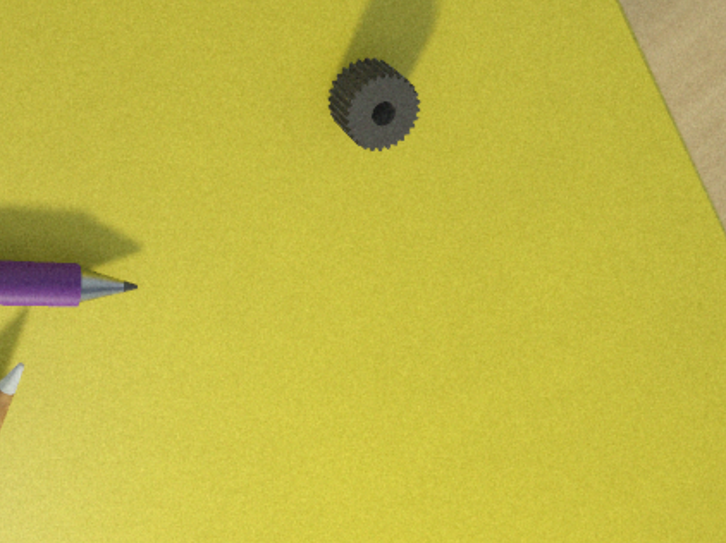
### please estimate depth for the surface at (190, 12)
Report lengths in m. Round it. Just the number.
0.21

### Camera distance of the surface at (370, 196), in m? Round it. Just the number.
0.26

### What's the depth to the gear located at (363, 95), in m? Round it. Just the number.
0.23

### Does the surface at (401, 97) or the surface at (656, 514) sit farther from the camera?
surface at (656, 514)

